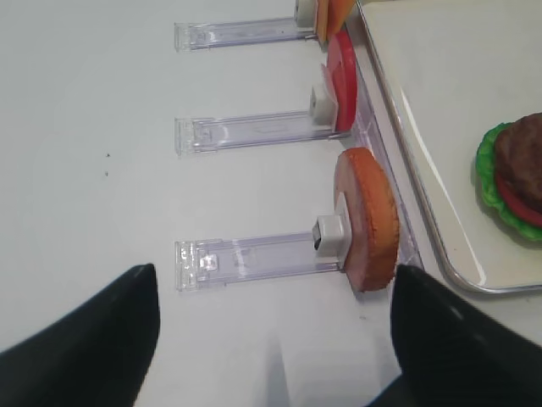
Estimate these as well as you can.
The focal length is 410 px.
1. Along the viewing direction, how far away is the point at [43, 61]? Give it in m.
0.468
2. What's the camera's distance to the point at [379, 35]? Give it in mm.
453
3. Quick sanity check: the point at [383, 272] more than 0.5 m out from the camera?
no
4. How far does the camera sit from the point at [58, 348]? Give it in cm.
7.4
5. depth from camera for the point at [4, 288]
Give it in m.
0.335
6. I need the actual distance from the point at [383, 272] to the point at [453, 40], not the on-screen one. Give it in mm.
299
